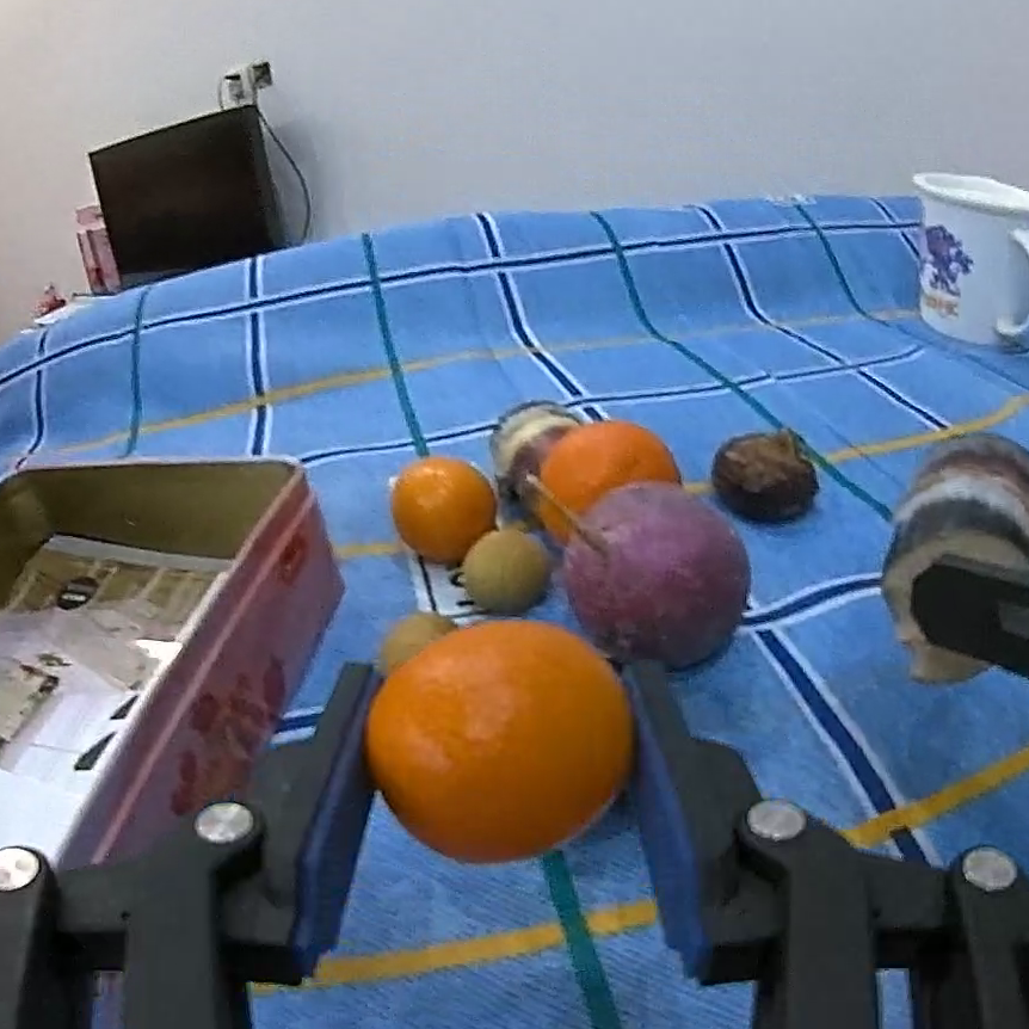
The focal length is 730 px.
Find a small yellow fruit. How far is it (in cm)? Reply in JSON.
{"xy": [505, 570], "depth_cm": 22.1}
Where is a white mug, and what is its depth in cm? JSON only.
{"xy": [989, 273], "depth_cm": 35.4}
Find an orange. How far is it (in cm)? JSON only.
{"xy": [498, 741], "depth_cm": 9.0}
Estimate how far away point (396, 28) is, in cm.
138.8
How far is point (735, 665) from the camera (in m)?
0.190
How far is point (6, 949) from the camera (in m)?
0.049
